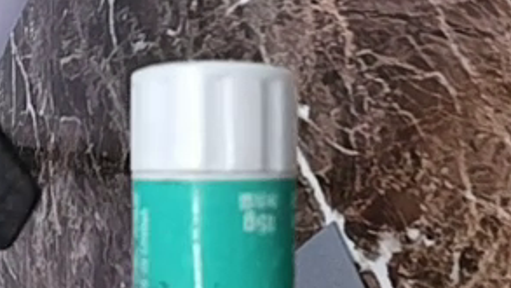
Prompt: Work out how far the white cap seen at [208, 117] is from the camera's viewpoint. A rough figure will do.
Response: The camera is 7cm from the white cap seen at [208, 117].

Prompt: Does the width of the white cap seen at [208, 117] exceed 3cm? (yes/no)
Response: No

